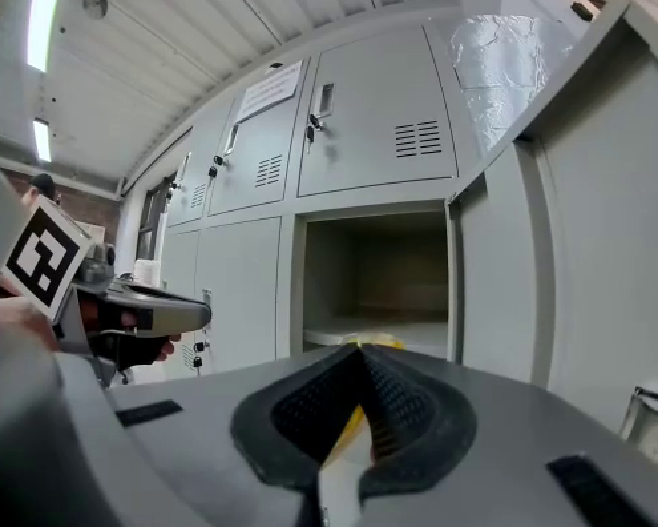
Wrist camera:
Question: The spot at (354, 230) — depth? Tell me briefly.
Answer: About 57.0 centimetres.

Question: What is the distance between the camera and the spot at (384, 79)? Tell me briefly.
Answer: 26.7 centimetres or so.

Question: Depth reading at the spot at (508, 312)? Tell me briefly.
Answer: Approximately 10.8 centimetres.

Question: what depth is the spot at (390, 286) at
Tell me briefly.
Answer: About 63.2 centimetres.

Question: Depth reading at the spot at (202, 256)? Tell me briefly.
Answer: Somewhere near 46.1 centimetres.

